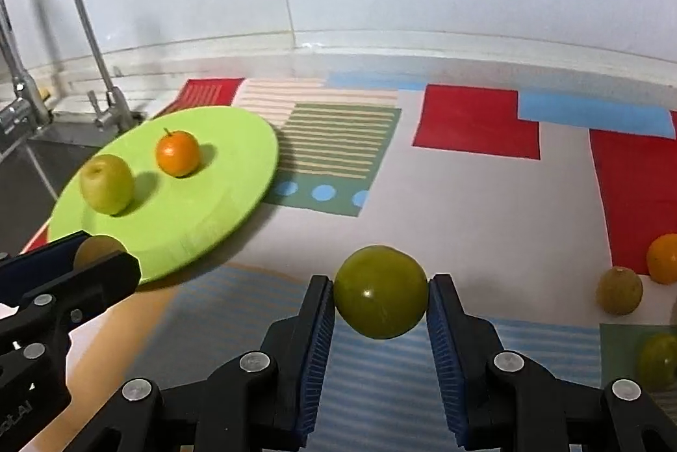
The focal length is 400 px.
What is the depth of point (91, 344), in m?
0.195
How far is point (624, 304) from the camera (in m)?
0.182
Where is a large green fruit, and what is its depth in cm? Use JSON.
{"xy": [379, 287], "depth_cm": 10.9}
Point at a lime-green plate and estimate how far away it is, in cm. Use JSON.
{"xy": [173, 219], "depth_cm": 27.7}
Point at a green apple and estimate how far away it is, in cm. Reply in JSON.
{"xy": [105, 181], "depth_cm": 26.0}
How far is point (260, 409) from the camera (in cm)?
6.4
